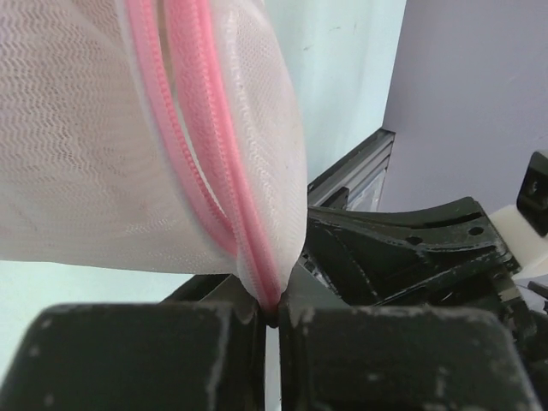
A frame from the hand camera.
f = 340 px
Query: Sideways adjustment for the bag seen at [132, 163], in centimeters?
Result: Left: 4.2cm
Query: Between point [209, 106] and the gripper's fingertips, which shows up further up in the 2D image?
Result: Point [209, 106]
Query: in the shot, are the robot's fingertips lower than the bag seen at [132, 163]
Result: Yes
